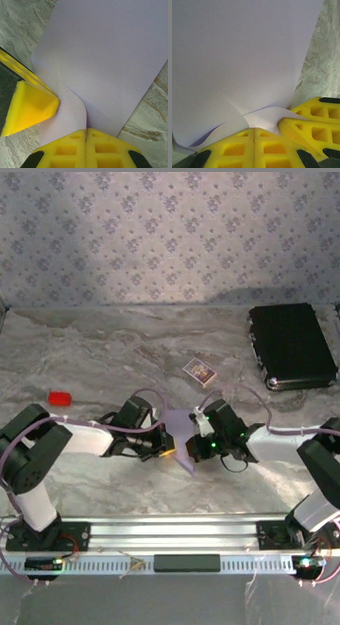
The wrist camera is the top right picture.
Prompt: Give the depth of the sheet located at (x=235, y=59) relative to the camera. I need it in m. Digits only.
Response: 0.063

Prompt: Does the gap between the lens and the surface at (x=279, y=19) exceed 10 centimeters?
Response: no

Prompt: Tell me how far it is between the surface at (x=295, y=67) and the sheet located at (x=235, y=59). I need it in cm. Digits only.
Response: 6.6

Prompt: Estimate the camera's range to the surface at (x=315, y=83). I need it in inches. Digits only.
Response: 6.8

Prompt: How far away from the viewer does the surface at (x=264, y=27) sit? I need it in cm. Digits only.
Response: 7.1

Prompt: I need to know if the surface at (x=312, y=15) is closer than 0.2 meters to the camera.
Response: yes

